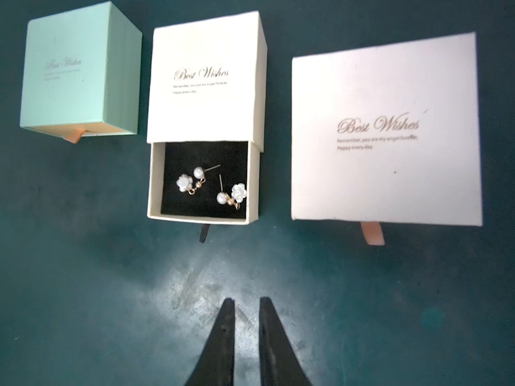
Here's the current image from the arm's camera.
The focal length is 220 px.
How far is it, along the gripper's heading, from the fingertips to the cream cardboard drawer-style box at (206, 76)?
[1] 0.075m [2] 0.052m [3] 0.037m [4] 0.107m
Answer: 4
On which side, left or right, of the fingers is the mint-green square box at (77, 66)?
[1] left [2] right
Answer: 1
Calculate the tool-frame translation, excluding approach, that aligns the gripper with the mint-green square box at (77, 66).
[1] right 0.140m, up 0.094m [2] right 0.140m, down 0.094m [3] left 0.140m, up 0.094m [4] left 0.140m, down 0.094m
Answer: 3
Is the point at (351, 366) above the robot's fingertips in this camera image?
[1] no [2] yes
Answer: 1
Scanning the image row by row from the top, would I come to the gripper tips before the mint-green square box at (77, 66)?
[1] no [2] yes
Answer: 1
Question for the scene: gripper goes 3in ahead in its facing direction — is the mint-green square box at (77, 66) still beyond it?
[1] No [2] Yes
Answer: 2
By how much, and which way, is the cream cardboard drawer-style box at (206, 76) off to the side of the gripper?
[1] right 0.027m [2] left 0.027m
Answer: 2
